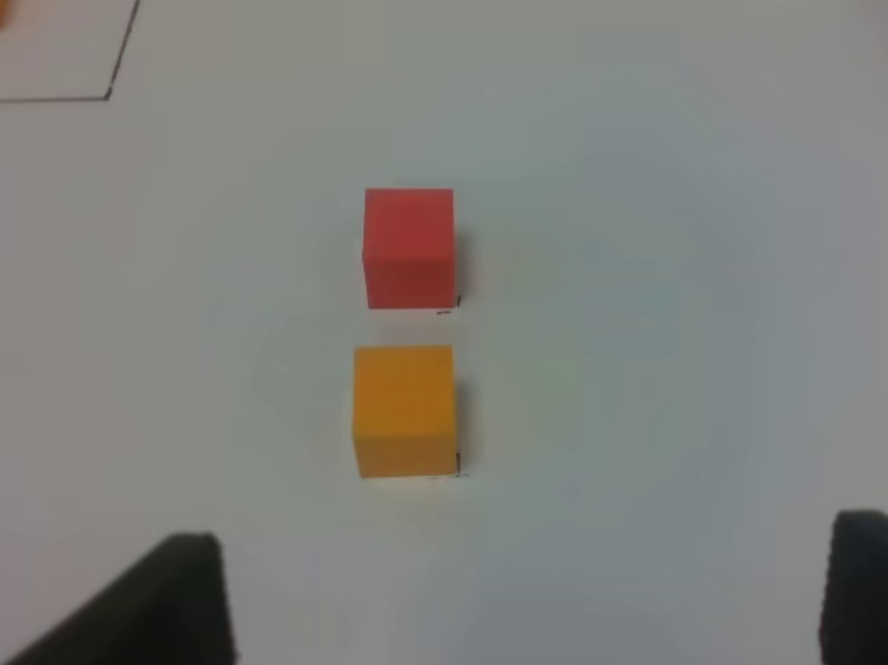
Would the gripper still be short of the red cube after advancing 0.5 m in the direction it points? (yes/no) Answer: No
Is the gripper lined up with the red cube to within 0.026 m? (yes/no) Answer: No
